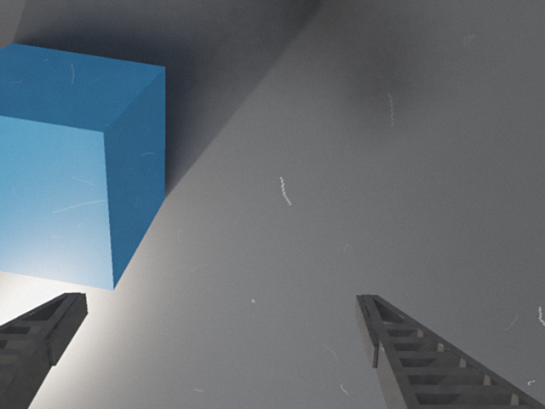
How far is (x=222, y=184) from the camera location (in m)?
0.179

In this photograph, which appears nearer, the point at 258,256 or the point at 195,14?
the point at 195,14

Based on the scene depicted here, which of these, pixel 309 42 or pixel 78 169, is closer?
pixel 78 169

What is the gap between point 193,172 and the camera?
17.8cm

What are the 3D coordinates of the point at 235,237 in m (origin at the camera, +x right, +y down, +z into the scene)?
(-0.014, 0.012, 0.190)

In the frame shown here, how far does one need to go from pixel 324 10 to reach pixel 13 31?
0.309ft

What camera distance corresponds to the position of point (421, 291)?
19.3 centimetres

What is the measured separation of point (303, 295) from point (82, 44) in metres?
0.117

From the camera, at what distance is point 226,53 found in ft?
0.507

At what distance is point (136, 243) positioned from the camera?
0.159 meters

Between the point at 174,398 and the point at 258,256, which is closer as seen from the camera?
the point at 258,256

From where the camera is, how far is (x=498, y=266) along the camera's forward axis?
183 millimetres

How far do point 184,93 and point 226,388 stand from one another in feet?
0.455

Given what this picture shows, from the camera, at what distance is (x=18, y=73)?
0.463 feet

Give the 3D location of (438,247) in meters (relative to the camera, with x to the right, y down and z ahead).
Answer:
(0.058, 0.015, 0.182)

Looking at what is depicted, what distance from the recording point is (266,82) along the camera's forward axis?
15.8 centimetres

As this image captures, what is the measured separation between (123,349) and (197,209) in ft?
0.283
